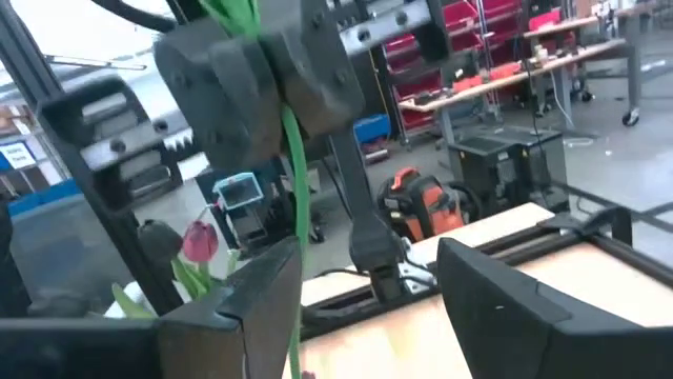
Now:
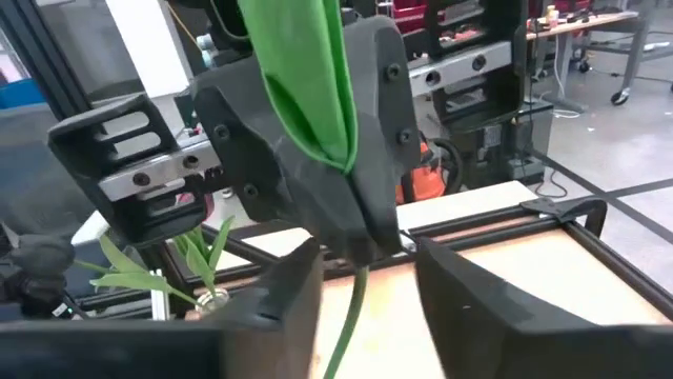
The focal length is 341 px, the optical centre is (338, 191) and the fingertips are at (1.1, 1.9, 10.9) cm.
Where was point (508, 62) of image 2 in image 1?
[429, 19]
